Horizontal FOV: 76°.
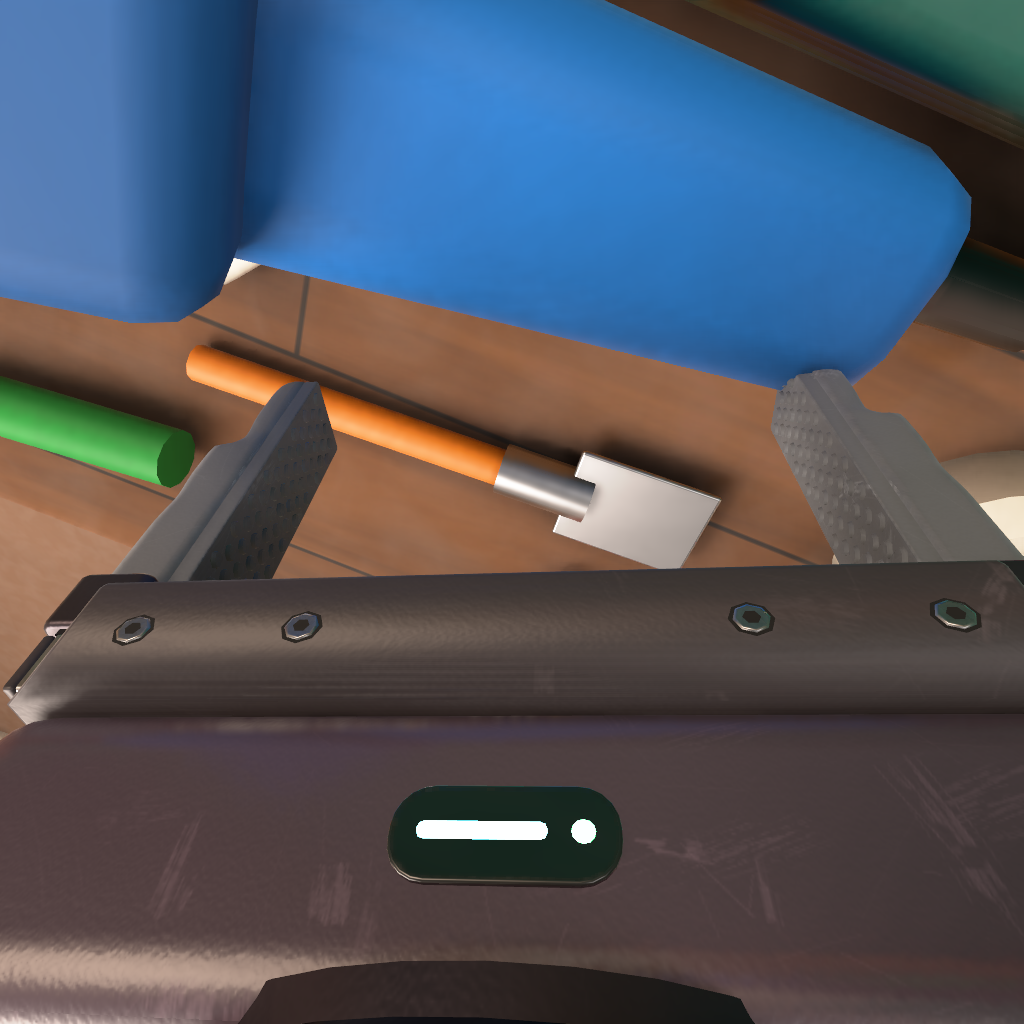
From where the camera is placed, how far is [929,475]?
0.355ft

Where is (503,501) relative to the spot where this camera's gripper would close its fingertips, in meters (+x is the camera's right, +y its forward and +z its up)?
(-0.012, 0.142, -0.022)

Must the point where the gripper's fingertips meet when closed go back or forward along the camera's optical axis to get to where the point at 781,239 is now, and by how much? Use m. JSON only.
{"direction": "back", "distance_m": 0.044}

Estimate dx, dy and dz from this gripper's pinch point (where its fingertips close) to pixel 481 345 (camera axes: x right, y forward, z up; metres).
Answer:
(-0.020, 0.100, 0.040)

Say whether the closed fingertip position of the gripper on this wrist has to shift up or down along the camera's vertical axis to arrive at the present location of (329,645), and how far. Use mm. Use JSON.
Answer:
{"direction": "down", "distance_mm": 42}

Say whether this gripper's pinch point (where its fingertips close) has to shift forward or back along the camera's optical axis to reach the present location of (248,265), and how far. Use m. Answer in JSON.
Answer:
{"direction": "forward", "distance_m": 0.078}

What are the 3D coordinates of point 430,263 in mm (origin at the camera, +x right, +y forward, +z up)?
(-14, 110, 42)

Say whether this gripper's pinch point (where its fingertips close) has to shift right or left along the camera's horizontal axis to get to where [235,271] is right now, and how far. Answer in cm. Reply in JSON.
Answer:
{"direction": "left", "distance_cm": 11.1}

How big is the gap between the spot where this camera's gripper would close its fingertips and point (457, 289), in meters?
0.051

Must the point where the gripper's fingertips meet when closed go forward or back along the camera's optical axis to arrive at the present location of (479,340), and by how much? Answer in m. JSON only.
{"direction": "forward", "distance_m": 0.099}

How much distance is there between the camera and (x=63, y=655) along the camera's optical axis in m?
0.075

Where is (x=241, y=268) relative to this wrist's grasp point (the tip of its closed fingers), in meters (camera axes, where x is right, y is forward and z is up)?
(-0.108, 0.079, 0.063)

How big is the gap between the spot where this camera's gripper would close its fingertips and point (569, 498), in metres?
0.111

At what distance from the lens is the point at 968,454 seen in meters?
0.249

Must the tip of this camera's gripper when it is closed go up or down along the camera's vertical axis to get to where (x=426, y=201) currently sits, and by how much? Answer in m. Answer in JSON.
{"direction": "up", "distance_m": 0.022}

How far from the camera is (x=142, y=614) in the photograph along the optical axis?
0.260ft

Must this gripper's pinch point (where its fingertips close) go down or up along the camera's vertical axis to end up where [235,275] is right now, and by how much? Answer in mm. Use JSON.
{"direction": "up", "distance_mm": 62}
